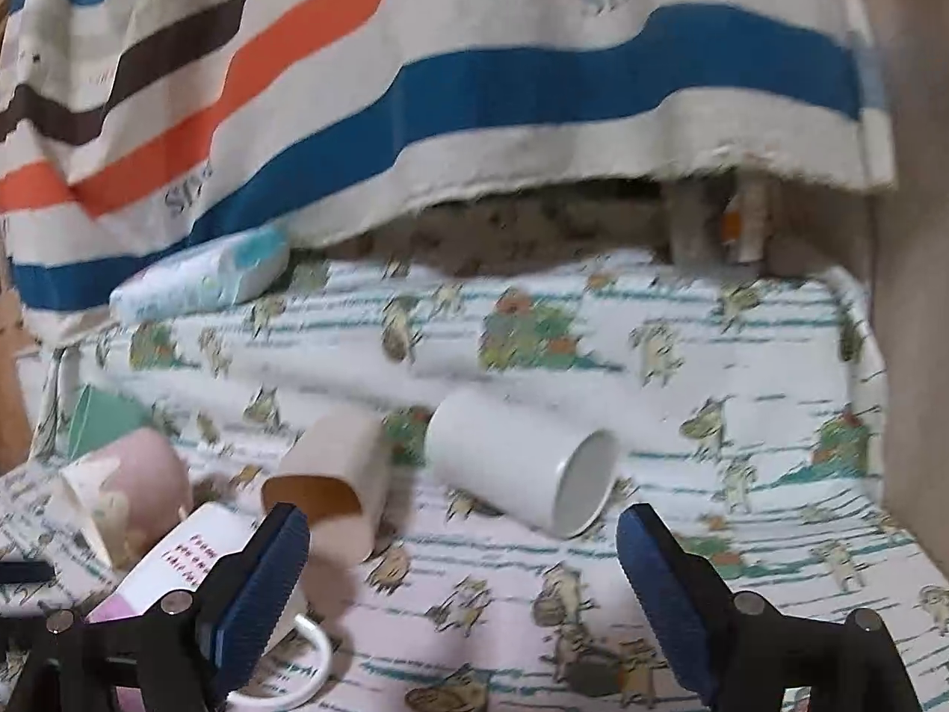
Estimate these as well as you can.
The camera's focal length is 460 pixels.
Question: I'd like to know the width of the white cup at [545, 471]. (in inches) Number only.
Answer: 2.7

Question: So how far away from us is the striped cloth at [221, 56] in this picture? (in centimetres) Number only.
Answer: 37.1

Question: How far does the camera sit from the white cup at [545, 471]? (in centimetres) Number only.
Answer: 26.0

